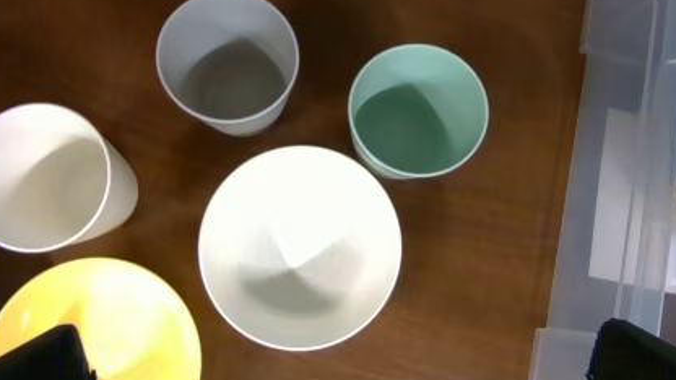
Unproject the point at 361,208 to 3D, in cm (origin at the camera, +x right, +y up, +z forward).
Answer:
(1.5, -1.2, 34.3)

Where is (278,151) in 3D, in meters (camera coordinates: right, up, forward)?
(-0.036, 0.023, 0.318)

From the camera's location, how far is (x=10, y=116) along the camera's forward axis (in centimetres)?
27.8

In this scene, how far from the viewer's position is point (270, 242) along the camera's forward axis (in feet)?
1.17

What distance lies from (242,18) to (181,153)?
10.6cm

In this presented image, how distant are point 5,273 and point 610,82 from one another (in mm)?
442

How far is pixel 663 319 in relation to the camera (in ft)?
1.21

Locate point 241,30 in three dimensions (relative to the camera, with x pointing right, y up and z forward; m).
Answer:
(-0.061, 0.101, 0.329)

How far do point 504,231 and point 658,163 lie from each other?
0.14 m

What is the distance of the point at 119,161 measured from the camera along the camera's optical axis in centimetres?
31.6

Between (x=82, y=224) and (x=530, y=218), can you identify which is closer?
(x=82, y=224)

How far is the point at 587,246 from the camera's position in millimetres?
373

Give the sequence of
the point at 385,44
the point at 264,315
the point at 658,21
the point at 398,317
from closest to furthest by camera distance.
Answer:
the point at 658,21
the point at 264,315
the point at 398,317
the point at 385,44

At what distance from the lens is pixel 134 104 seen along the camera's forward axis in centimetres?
36.7

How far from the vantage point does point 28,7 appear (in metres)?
0.37

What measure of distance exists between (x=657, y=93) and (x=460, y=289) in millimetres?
176

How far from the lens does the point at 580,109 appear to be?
38.5 cm

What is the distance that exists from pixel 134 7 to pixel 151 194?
0.449 ft

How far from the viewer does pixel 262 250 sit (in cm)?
35.6

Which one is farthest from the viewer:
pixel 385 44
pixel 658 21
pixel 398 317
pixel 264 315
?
pixel 385 44

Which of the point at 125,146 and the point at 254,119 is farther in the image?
the point at 125,146

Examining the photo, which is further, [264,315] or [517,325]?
[517,325]

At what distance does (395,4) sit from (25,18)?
0.874 ft
